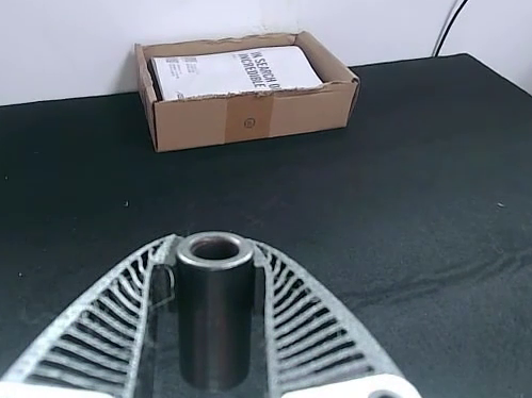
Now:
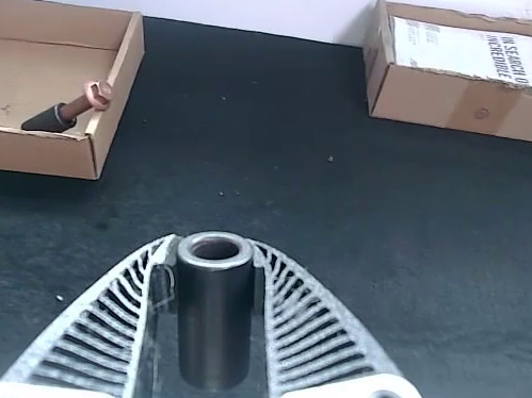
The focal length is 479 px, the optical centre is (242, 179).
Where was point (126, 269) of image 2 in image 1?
on the gripper
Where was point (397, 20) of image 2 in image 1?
[157, 60]
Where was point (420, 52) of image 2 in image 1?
[184, 84]
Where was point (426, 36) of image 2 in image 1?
[187, 68]
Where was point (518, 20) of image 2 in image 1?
[260, 36]
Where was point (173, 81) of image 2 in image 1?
out of view
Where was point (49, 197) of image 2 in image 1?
out of view
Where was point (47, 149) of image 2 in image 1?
out of view
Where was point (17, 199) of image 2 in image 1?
out of view
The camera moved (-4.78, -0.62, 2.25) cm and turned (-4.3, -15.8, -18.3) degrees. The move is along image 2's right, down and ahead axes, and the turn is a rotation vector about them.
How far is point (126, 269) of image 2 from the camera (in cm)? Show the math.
Match in image 1: it moves with the camera, so can't triangulate
Depth ≈ 11.2 cm
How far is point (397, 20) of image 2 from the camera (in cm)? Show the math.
Match in image 1: (157, 60)
Lens distortion: small
Without the rotation = (157, 60) rotated by (4.3, 15.8, 18.3) degrees = (336, 21)
Parallax in x = 336 - 397 = -61 px
Pixels from centre = 336 - 242 = 94 px
Depth = (focal length × move right - pixels from centre × move ahead) / parallax = (479 × (-4.78) - 94 × 2.25) / (-61) = (-2289.62 - 211.5) / (-61) = -2501.12 / (-61) = 41.0 cm
